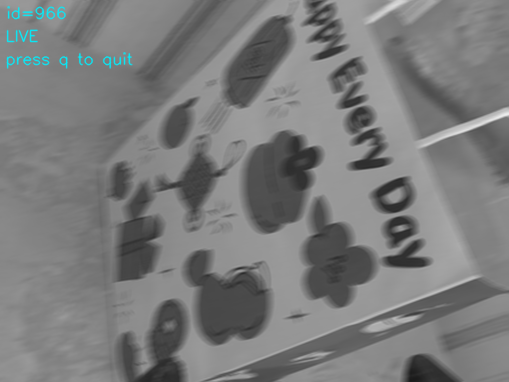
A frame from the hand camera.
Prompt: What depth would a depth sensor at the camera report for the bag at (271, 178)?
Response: 0.257 m.

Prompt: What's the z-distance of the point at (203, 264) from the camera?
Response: 0.284 m.

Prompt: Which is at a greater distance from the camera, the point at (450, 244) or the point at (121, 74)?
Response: The point at (121, 74).

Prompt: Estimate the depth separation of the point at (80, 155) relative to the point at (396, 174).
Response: 0.209 m.

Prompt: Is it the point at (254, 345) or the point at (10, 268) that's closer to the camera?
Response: The point at (254, 345).

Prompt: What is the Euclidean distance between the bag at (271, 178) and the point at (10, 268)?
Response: 0.199 m.

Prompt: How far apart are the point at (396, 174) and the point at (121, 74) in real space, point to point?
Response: 0.380 m.

